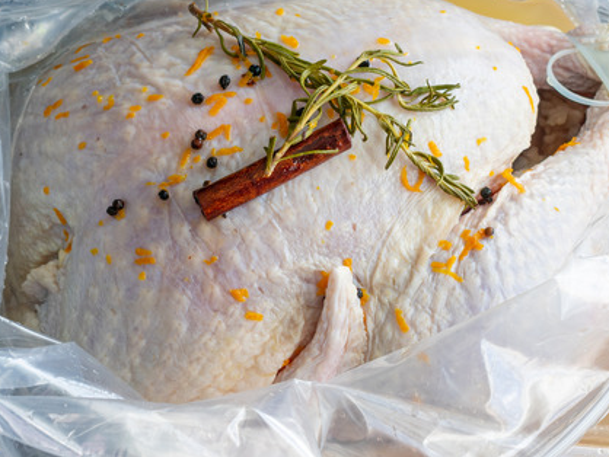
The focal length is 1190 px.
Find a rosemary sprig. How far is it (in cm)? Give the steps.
Pixel: (346, 98)
Edges: (188, 8), (474, 194)
Span in pixels = sqrt((474 - 188)^2 + (194 - 8)^2) = 341 px
Physical span: about 16.0 cm
Distance from the camera = focal length * physical span / span in pixels = 1190 * 16.0 / 341 = 55.8 cm
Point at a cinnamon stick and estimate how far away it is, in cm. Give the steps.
Pixel: (279, 176)
Edges: (200, 208), (348, 133)
Span in pixels = sqrt((348 - 200)^2 + (208 - 133)^2) = 166 px
Physical span: about 7.6 cm
Distance from the camera = focal length * physical span / span in pixels = 1190 * 7.6 / 166 = 54.5 cm
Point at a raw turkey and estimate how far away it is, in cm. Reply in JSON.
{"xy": [313, 224], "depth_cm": 55.6}
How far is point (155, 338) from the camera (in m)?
0.553
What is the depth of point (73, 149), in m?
0.567
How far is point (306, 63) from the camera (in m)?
0.560
